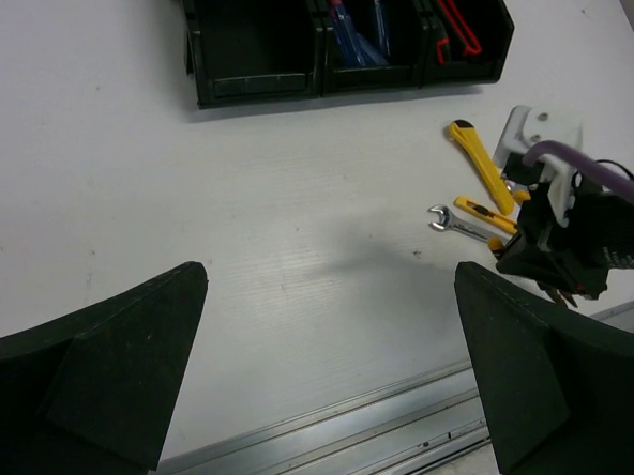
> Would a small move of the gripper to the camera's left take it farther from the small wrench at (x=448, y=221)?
yes
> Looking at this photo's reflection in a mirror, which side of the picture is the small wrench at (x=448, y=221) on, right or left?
left
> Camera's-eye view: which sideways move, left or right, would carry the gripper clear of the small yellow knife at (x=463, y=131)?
left
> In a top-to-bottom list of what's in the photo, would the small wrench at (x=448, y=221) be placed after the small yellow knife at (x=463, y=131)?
yes
